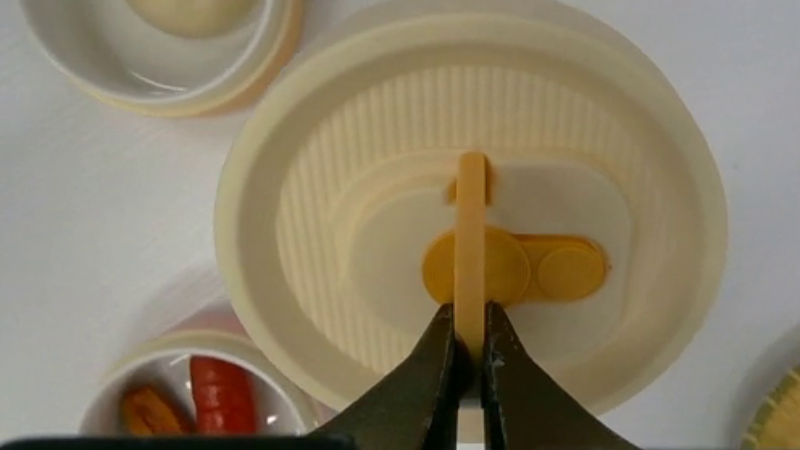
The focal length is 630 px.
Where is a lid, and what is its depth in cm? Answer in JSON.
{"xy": [342, 165], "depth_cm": 14.0}
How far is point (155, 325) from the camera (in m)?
0.334
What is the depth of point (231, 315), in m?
0.336
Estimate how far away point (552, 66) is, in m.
0.128
